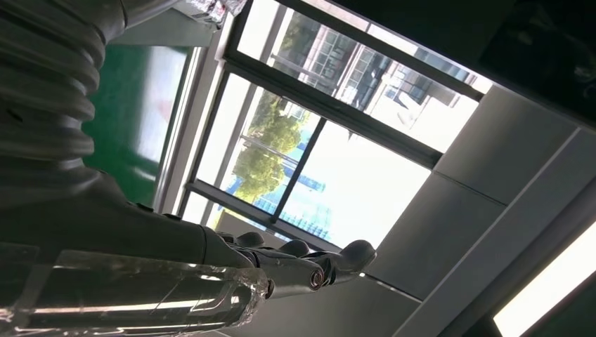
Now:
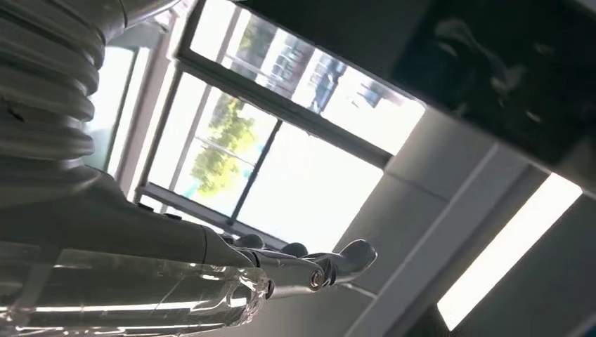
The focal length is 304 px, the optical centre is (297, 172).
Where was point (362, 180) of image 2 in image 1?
[408, 179]
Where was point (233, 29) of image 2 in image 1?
[277, 29]
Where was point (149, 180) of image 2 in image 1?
[197, 176]
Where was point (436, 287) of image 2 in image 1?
[490, 296]
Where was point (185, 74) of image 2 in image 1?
[231, 74]
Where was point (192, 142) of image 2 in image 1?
[237, 141]
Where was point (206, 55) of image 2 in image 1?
[252, 55]
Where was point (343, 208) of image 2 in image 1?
[387, 208]
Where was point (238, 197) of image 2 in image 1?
[281, 195]
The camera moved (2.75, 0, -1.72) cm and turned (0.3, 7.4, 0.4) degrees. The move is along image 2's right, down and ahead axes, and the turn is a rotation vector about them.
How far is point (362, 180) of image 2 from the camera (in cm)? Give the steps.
Same point in image 1: (408, 179)
Lens distortion: small
With the camera's turn undone = (408, 179) rotated by (-0.3, -7.4, -0.4) degrees = (365, 180)
Disparity in x = 365 - 362 = 3 px, too small to triangulate
Estimated depth ≈ 279.6 cm
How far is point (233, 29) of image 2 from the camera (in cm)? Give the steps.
Same point in image 1: (277, 29)
Lens distortion: small
With the camera's turn undone = (277, 29) rotated by (-0.3, -7.4, -0.4) degrees = (236, 29)
Disparity in x = 236 - 233 = 3 px, too small to triangulate
Estimated depth ≈ 247.2 cm
